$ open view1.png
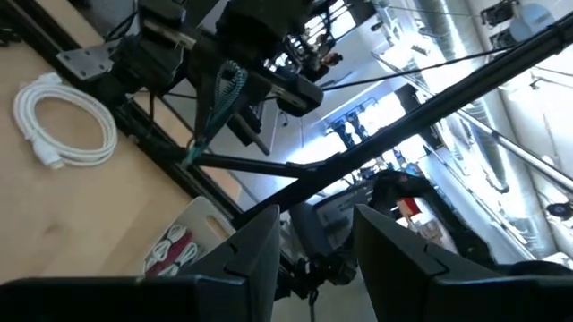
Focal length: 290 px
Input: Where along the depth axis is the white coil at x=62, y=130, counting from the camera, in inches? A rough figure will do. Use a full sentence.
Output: Seen from the camera, the white coil at x=62, y=130 lies at a depth of 17 inches.
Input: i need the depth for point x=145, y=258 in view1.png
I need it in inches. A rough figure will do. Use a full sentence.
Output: From the lens, point x=145, y=258 in view1.png is about 15 inches away.
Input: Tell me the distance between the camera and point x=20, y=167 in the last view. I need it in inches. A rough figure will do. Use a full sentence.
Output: From the look of it, point x=20, y=167 in the last view is 14 inches from the camera.
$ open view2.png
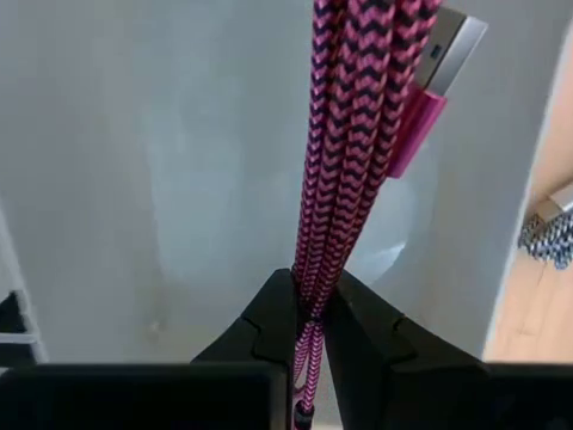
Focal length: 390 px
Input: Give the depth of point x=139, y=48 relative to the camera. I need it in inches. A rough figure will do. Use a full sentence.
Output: Point x=139, y=48 lies at roughly 6 inches from the camera.
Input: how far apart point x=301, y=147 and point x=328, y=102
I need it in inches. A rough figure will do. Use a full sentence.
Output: distance from point x=301, y=147 to point x=328, y=102 is roughly 4 inches
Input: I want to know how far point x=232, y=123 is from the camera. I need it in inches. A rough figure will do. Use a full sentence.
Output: Point x=232, y=123 lies at roughly 6 inches from the camera.
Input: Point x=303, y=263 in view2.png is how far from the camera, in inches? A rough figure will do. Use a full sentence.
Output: Seen from the camera, point x=303, y=263 in view2.png lies at a depth of 3 inches.
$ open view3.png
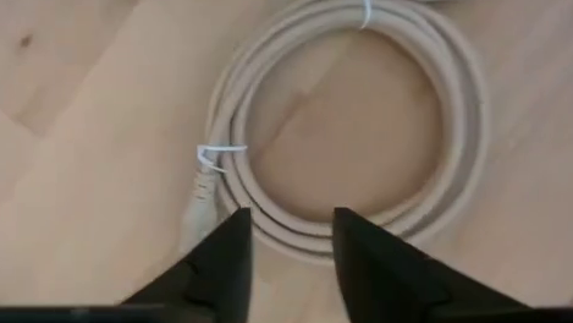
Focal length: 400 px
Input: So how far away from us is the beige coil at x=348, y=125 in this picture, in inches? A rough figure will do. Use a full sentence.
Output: From the viewpoint of this photo, the beige coil at x=348, y=125 is 8 inches away.
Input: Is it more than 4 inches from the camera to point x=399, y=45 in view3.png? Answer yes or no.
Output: yes
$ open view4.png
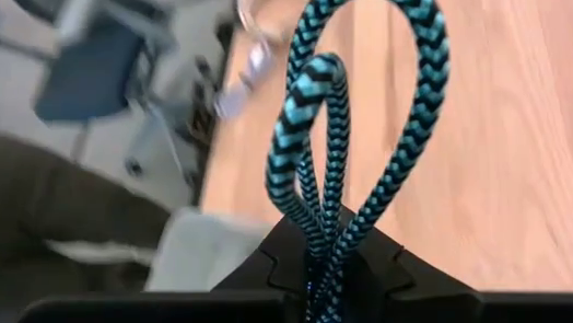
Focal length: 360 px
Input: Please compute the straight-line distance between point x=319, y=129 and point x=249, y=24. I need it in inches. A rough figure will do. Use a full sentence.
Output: Point x=319, y=129 and point x=249, y=24 sit about 8 inches from each other.
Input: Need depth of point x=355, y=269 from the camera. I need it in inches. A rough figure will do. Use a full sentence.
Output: In this image, the depth of point x=355, y=269 is roughly 3 inches.
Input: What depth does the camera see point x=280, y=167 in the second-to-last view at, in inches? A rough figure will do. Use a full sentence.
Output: Point x=280, y=167 in the second-to-last view is at a depth of 8 inches.
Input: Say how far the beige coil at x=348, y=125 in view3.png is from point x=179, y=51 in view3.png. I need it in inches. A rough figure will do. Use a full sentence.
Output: Point x=179, y=51 in view3.png lies at a distance from the beige coil at x=348, y=125 in view3.png of about 4 inches.
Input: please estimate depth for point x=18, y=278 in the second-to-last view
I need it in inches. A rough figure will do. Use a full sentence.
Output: The camera is separated from point x=18, y=278 in the second-to-last view by 8 inches.
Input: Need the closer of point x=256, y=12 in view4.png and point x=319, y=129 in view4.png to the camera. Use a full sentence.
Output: Comparing how far point x=256, y=12 in view4.png and point x=319, y=129 in view4.png are from the camera, the nearer is point x=319, y=129 in view4.png.
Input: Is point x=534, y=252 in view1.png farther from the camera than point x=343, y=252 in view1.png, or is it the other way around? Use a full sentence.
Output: Between point x=343, y=252 in view1.png and point x=534, y=252 in view1.png, the one that lies farther from the camera is point x=534, y=252 in view1.png.
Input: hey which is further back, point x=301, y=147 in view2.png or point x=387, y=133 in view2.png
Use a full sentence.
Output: Of point x=301, y=147 in view2.png and point x=387, y=133 in view2.png, the one farther from the camera is point x=301, y=147 in view2.png.
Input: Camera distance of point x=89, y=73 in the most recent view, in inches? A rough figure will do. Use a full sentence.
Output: Point x=89, y=73 in the most recent view has a depth from the camera of 48 inches.
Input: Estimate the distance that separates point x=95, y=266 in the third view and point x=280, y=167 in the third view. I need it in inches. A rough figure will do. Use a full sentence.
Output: The Euclidean distance from point x=95, y=266 in the third view to point x=280, y=167 in the third view measures 4 inches.
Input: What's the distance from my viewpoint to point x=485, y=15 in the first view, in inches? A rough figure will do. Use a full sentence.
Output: The photo places point x=485, y=15 in the first view at a depth of 124 inches.
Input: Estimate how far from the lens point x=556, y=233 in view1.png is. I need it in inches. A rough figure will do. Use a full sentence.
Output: The distance from the camera to point x=556, y=233 in view1.png comes out to 162 inches.
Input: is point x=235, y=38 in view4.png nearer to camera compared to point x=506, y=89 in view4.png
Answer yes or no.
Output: no
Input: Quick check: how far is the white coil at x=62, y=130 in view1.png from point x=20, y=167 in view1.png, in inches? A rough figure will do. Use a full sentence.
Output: distance from the white coil at x=62, y=130 in view1.png to point x=20, y=167 in view1.png is roughly 4 inches
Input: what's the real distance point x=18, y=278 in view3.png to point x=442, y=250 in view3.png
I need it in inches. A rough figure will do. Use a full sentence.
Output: Taking depth into account, point x=18, y=278 in view3.png and point x=442, y=250 in view3.png are 9 inches apart.
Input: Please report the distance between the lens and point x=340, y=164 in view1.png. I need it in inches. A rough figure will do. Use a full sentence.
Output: Point x=340, y=164 in view1.png appears at a camera distance of 22 inches.
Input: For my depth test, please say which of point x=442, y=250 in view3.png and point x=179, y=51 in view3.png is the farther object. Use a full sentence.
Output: For point x=442, y=250 in view3.png versus point x=179, y=51 in view3.png, the deeper object is point x=442, y=250 in view3.png.
